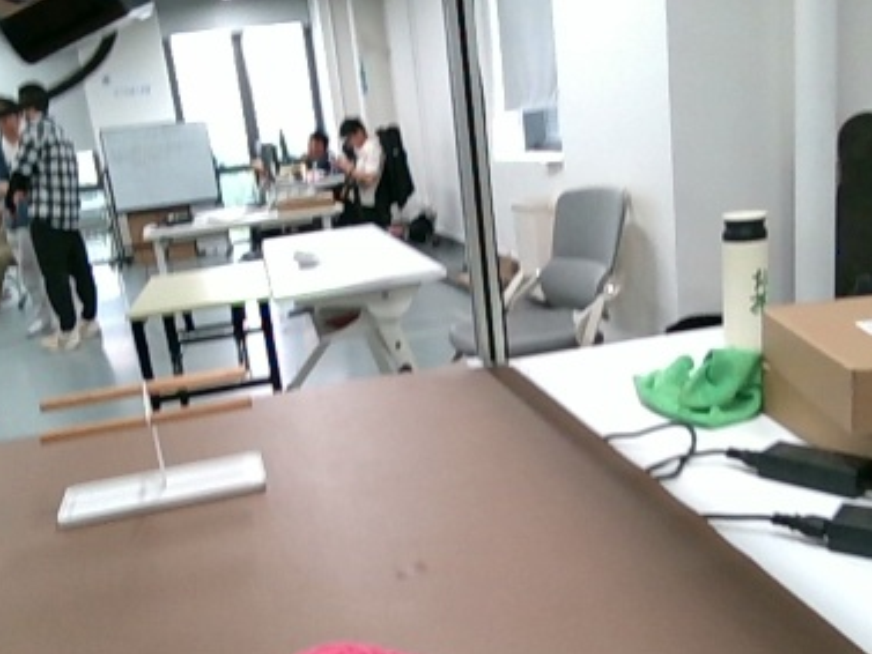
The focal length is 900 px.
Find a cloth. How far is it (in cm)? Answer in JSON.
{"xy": [713, 394], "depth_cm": 108.9}
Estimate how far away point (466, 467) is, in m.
1.037
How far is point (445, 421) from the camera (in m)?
1.201
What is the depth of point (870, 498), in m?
0.847
